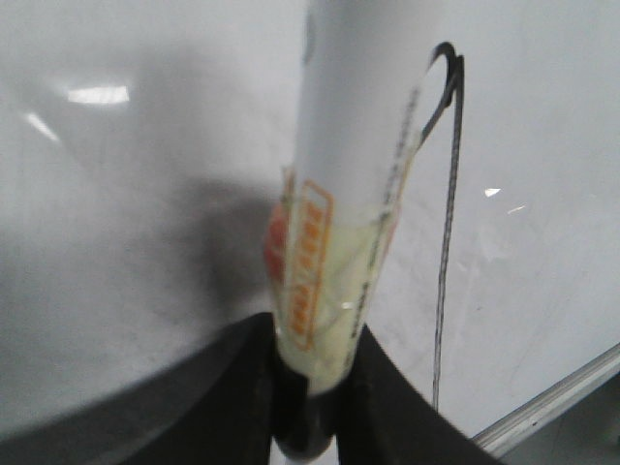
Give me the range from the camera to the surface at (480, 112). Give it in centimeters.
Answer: 14.1 centimetres or so.
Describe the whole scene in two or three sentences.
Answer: A blurry, long white object with orange and pale yellow patches runs down the middle of the view, with dark shapes that look like gripper fingers at its lower end. Behind it is a pale, shiny grey surface with a few bright reflections. A thin dark line hangs to the right, and a straight edge crosses the lower right corner.
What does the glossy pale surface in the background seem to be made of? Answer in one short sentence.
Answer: It looks like smooth metal or shiny plastic, but the blur makes it hard to be sure.
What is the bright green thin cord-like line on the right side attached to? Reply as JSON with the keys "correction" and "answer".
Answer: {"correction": "The thin cord-like line on the right is dark, not bright green.", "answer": "It can't be clearly seen what it is attached to."}
